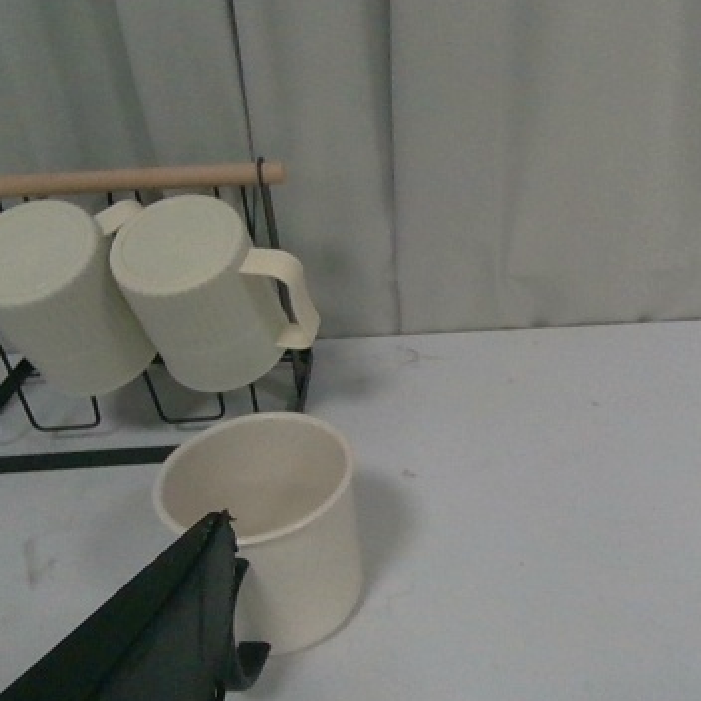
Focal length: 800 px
<question>Can you estimate how wide the small white mug located at (190, 269) actually is? Report lengths in inches.</question>
<answer>3.5 inches</answer>
